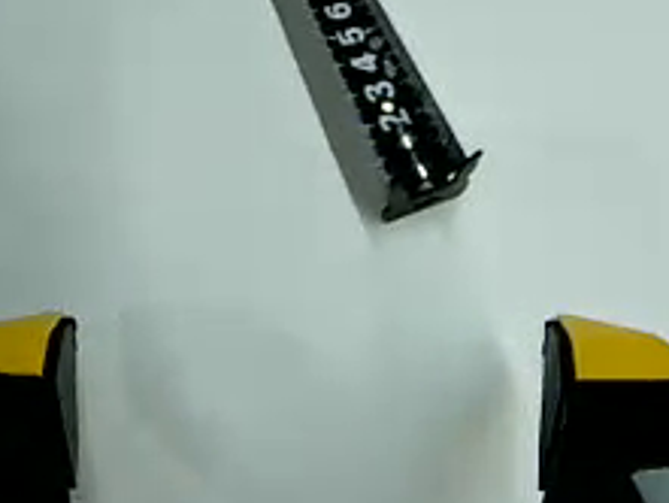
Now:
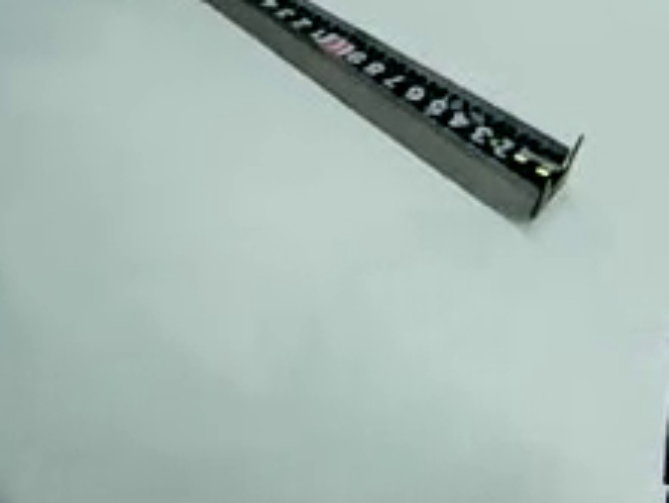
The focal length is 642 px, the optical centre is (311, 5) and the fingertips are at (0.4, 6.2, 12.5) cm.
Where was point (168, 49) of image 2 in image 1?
out of view
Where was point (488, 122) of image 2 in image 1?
[397, 79]
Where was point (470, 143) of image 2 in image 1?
[357, 97]
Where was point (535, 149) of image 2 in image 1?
[429, 140]
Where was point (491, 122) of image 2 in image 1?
[400, 81]
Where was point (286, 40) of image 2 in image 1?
out of view
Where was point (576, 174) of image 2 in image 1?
[463, 194]
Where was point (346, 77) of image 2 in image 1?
out of view
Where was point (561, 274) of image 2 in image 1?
[388, 294]
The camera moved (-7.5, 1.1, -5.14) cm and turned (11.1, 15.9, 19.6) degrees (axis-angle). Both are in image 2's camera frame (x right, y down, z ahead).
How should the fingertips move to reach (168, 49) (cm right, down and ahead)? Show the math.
Same point in image 1: out of view, so can't triangulate
Depth ≈ 27.0 cm
Right of the camera ≈ -6.2 cm
Down from the camera ≈ 1.9 cm
Offset = (right, down, depth) − fingertips = (-6.2, 1.9, 27.0) − (0.4, 6.2, 12.5) = (-6.6, -4.3, 14.5) cm
If I closed now, would that point be between the fingertips? no
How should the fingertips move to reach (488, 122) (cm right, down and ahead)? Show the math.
Same point in image 1: (397, 79)
Lens distortion: small
Corrected for the turn = (397, 79) rotated by (-11.1, -15.9, -19.6) degrees = (263, 203)
Disparity in x = 263 − 488 = -225 px
Pixels from centre = 263 − 311 = -48 px
Depth = (focal length × move right − pixels from centre × move ahead) / disparity = (642 × (-7.5) − (-48) × (-5.14)) / (-225) = (-4815 − 246.72) / (-225) = -5061.72 / (-225) = 22.5 cm
Right of the camera ≈ 6.4 cm
Down from the camera ≈ 4.3 cm
Offset = (right, down, depth) − fingertips = (6.4, 4.3, 22.5) − (0.4, 6.2, 12.5) = (6.0, -1.9, 10.0) cm
If I closed now, would that point be between the fingertips? no
